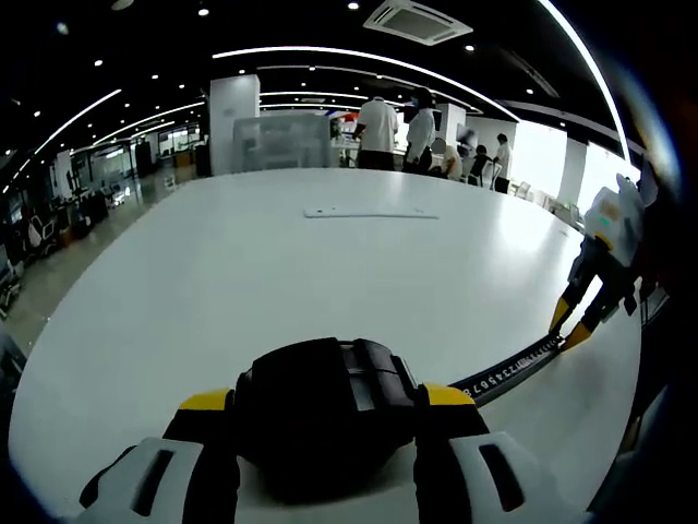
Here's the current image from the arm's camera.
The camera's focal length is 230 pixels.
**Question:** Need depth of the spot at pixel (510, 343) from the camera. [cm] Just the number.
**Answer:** 18.4

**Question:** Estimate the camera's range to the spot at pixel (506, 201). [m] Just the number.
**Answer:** 0.856

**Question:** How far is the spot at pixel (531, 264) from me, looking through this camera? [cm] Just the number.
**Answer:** 33.4

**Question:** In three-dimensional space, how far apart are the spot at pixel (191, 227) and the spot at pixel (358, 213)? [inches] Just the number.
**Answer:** 12.9

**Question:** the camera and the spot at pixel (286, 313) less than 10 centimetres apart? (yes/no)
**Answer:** No.

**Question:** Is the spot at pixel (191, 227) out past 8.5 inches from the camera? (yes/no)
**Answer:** Yes.

